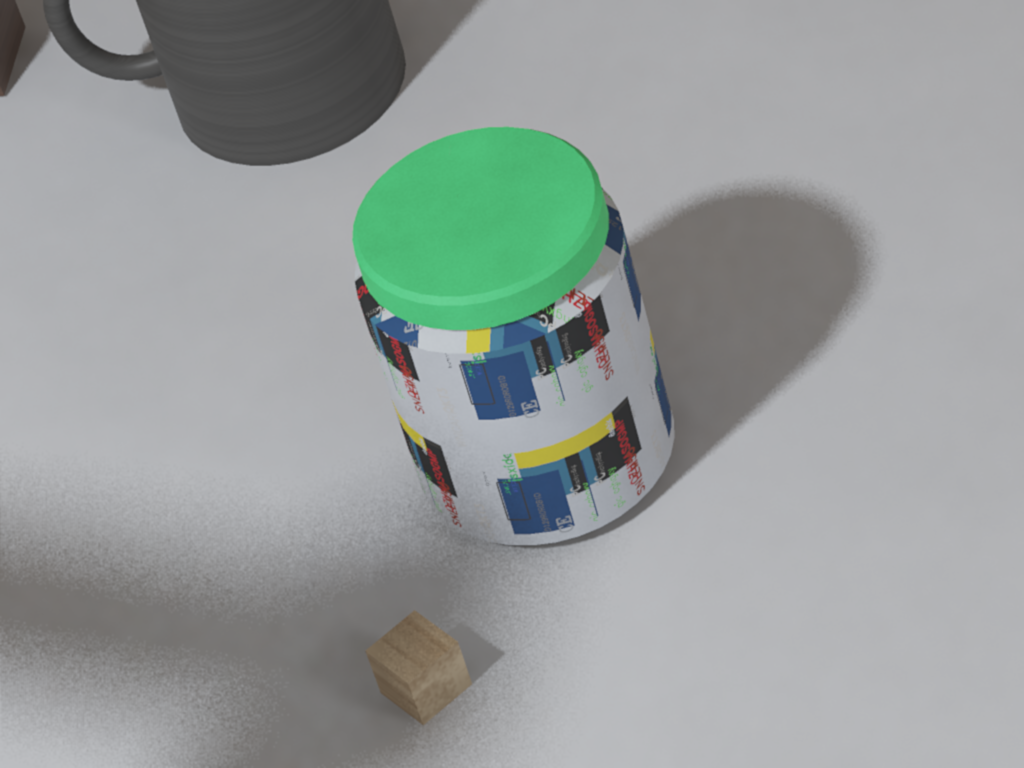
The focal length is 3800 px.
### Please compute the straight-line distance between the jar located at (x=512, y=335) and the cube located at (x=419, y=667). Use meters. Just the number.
0.11

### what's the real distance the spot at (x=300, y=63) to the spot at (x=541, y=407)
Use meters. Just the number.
0.24

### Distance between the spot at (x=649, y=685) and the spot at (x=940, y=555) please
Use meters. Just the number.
0.10

